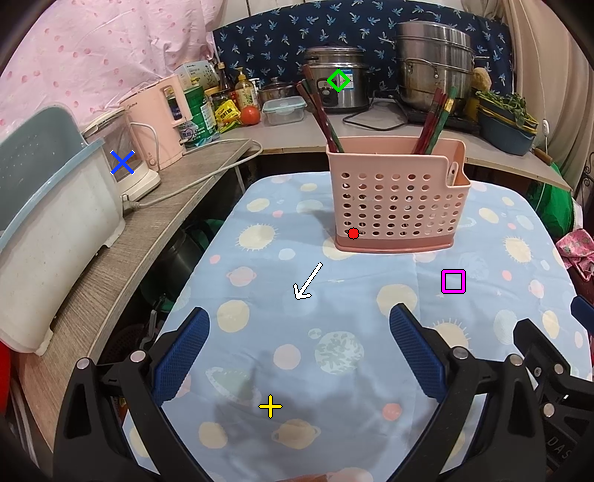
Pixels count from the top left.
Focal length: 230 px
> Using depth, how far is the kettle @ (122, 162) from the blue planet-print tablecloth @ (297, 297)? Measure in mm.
616mm
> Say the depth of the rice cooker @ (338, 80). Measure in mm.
614mm
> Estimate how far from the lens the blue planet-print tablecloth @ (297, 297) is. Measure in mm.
278mm
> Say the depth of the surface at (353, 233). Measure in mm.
298mm
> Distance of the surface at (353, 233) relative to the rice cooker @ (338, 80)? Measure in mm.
614mm
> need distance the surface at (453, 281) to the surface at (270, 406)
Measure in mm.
264mm
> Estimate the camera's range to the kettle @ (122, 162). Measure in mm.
482mm
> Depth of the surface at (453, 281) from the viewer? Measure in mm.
244mm
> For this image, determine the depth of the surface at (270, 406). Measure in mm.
185mm
